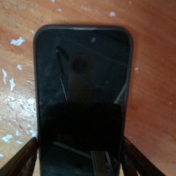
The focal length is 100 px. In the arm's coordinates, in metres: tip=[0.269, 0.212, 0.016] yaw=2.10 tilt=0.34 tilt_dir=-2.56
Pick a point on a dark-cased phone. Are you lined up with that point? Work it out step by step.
Dark-cased phone: at (82, 68)
Spot straight below the gripper: (79, 142)
Error right in the image ≈ 0.003 m
Error up in the image ≈ 0.066 m
Image right, in the arm's axes = (cos(yaw), sin(yaw)) = (cos(2.10), sin(2.10)) = (-0.505, 0.863)
Image up, in the arm's axes = (-sin(yaw), cos(yaw)) = (-0.863, -0.505)
Move = error right × image right + error up × image up = 0.003 × (-0.505, 0.863) + 0.066 × (-0.863, -0.505) = (-0.058, -0.031) m
Target = tip + move = (0.269, 0.212) + (-0.058, -0.031) = (0.211, 0.181) m
Distance to move = √((-0.058)² + (-0.031)²) = 0.066 m
Lined up (within 0.02 m)? 0.066 ≥ 0.02, so no
